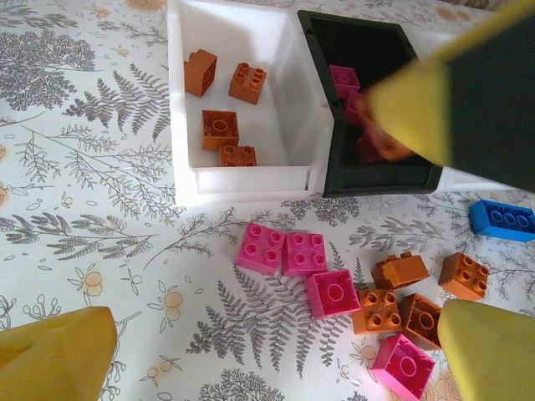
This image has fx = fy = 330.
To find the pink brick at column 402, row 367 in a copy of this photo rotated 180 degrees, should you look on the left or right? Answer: left
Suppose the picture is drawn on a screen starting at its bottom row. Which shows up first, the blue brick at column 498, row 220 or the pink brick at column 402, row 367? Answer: the pink brick
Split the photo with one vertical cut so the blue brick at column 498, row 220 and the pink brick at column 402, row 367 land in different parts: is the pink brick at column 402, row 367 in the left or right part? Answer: left
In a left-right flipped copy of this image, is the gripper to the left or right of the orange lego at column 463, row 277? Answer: right
